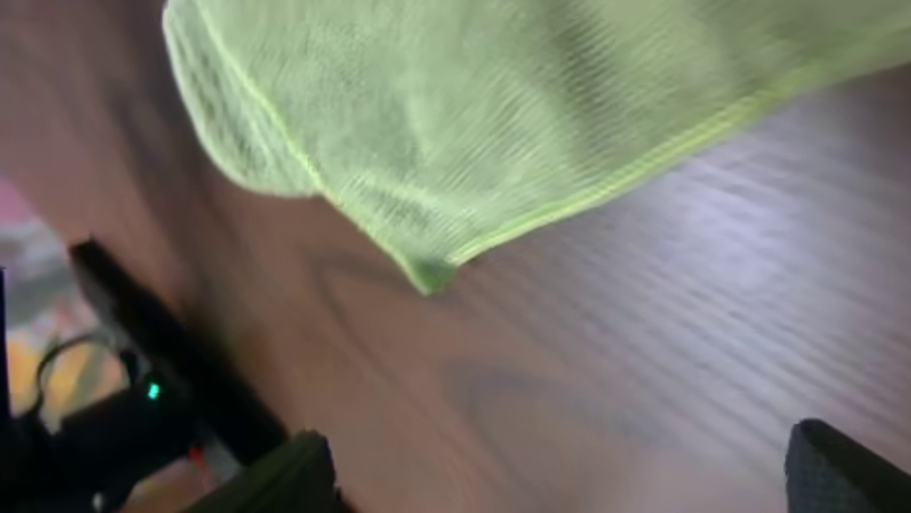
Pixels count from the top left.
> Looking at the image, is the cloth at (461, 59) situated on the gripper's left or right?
left
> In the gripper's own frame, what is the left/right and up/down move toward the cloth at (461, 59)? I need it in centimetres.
left 2 cm and up 5 cm
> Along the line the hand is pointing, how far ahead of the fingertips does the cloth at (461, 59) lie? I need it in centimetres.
9 cm
